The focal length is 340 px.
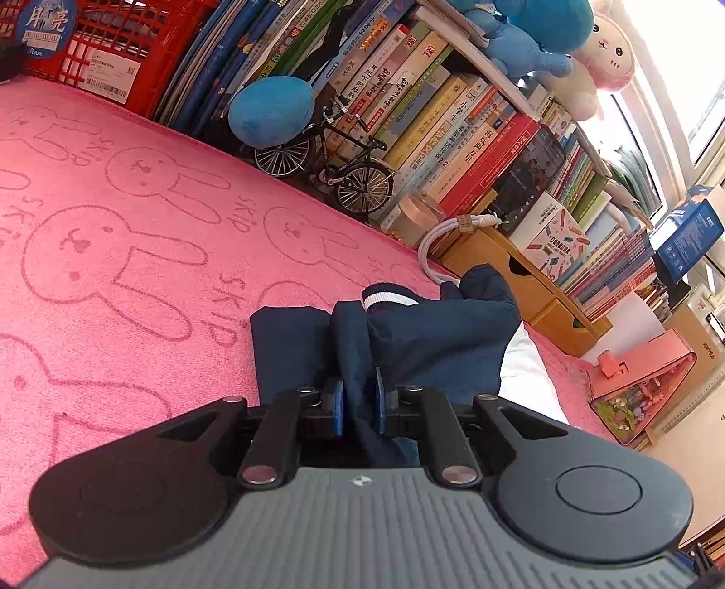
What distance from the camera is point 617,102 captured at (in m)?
0.477

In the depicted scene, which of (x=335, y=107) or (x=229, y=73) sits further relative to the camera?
(x=335, y=107)

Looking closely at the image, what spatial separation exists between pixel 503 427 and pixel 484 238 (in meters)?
0.375

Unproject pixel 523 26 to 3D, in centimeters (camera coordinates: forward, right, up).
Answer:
(28.5, 20.0, 33.3)

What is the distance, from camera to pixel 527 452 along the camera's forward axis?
6.2 centimetres

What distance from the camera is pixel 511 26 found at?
28.3 centimetres

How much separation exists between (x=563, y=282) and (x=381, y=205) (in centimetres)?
38.0

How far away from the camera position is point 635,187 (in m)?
0.475

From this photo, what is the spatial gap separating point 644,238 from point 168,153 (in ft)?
2.598

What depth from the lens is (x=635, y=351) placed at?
0.525m

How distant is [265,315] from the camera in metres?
0.173

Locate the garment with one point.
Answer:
(435, 335)

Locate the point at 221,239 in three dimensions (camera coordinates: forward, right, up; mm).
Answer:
(206, -91, 36)

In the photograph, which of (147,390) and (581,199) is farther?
(581,199)

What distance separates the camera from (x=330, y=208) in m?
0.343

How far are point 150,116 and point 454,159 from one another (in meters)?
0.341

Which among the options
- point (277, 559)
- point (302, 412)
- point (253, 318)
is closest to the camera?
point (277, 559)

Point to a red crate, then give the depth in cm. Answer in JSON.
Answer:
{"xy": [123, 50], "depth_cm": 18.5}

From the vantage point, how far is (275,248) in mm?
238
